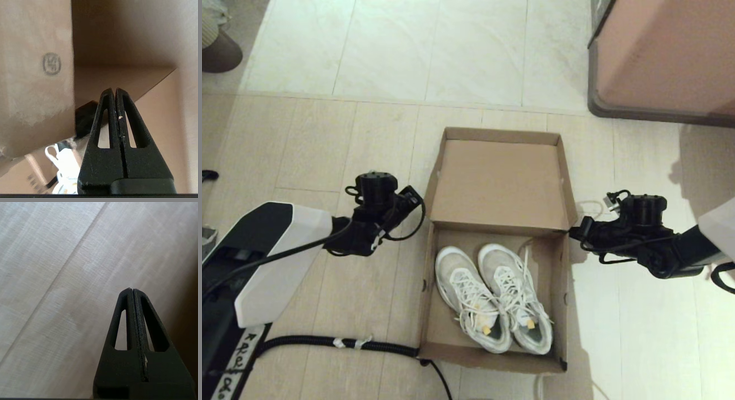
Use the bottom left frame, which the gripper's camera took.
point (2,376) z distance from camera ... 18 cm
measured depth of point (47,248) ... 18 cm
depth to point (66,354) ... 20 cm
